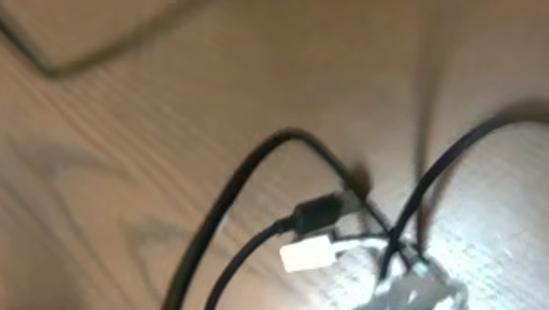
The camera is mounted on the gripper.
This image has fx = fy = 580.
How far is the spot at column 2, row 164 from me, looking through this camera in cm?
~41.9 cm
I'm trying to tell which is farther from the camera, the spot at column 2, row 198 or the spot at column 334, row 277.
The spot at column 2, row 198
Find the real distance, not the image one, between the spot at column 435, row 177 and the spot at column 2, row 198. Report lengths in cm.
~32.4 cm
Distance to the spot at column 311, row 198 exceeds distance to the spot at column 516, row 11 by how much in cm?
~5.8 cm
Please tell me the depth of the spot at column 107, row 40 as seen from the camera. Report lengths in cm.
~34.2 cm
